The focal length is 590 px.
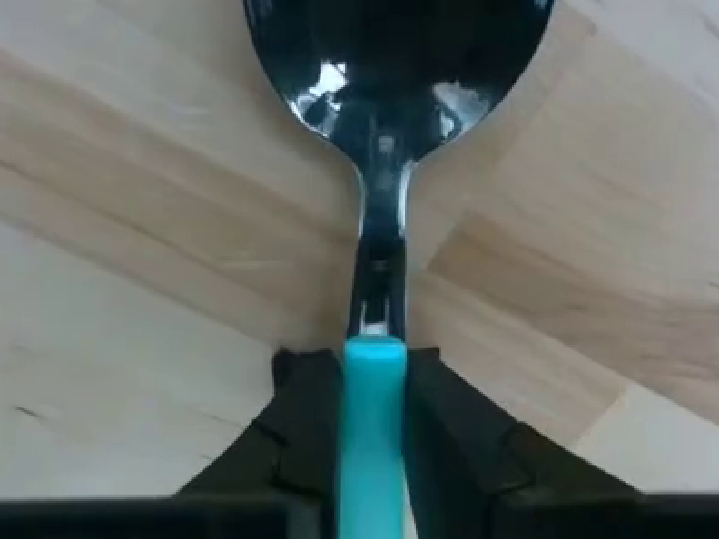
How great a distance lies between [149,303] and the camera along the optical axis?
9.6 cm

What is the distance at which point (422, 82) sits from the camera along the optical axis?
76 mm

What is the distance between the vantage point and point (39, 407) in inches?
4.13

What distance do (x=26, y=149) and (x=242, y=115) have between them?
3.3 centimetres

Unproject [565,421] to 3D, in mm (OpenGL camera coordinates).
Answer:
(38, -29, -112)

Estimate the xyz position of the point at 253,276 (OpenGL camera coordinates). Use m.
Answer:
(-0.017, -0.001, -0.092)

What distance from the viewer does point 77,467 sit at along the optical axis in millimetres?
111

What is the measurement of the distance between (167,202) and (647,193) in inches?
2.86

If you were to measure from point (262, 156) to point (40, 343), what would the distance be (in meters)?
0.053

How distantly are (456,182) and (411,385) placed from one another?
32 mm

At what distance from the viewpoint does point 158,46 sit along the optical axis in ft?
0.260

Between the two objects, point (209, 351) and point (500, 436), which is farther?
point (209, 351)

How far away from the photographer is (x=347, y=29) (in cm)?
7.4

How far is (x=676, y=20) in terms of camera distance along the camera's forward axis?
8.2cm

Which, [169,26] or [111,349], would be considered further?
[111,349]

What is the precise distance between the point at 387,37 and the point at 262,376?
2.39 inches

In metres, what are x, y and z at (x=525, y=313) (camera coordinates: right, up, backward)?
(0.028, -0.007, -0.101)

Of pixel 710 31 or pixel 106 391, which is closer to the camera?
pixel 710 31

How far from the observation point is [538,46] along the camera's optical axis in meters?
0.082

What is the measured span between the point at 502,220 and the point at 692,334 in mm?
43

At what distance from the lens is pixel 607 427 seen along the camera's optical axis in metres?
0.112
